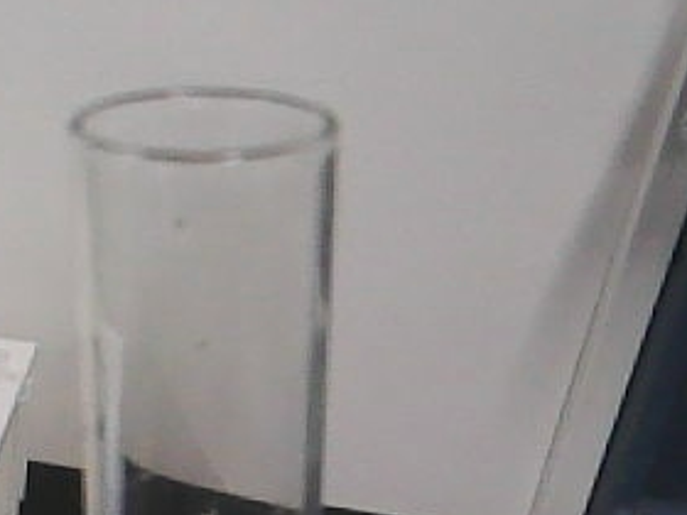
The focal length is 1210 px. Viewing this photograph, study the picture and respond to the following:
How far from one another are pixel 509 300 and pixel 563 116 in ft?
0.340

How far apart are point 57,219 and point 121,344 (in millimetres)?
565

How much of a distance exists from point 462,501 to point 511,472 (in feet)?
0.111

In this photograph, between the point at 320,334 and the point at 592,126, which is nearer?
the point at 320,334

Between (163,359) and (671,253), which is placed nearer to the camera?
(163,359)

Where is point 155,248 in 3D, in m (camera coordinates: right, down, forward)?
(-0.014, -0.001, 0.093)

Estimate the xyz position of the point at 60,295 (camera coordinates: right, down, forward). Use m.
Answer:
(-0.157, 0.021, 0.661)

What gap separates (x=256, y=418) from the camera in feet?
0.315

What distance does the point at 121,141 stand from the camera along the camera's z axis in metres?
0.093

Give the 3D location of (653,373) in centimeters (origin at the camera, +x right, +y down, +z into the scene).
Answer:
(16.1, 6.2, 65.9)

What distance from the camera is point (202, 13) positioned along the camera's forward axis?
60.3cm

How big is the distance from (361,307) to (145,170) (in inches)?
22.83

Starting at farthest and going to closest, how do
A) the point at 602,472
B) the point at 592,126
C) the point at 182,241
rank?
the point at 602,472, the point at 592,126, the point at 182,241

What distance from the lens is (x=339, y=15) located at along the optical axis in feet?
1.989

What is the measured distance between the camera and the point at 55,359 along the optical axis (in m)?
0.678

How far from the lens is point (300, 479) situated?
9.7 centimetres

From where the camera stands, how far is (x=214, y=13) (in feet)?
1.980

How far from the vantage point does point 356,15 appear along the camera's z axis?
60.7cm

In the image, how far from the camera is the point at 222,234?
0.093 metres

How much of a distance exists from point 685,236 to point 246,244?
1.879 ft

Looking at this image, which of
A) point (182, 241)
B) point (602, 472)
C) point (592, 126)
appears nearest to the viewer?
point (182, 241)

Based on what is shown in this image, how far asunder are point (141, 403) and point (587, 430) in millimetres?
621
